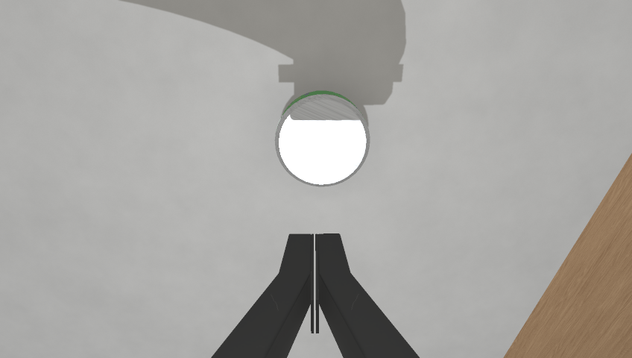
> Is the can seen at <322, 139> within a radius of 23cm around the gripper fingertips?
Yep
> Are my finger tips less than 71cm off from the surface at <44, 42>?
Yep
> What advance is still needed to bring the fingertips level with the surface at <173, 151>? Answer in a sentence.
Depth-wise, along the approach, the surface at <173, 151> lies in front of the fingers by 18.7cm.
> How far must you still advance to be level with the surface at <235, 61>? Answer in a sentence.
Moving straight along its axis, the tool tip reaches the level of the surface at <235, 61> after 19.1cm.
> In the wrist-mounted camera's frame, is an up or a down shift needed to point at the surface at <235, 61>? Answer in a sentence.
Per the wrist feed, pointing the jaws at the surface at <235, 61> needs a move up.
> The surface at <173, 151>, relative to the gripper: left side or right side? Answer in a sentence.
The side of the gripper that the surface at <173, 151> is on is the left.
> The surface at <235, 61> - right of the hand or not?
Nope
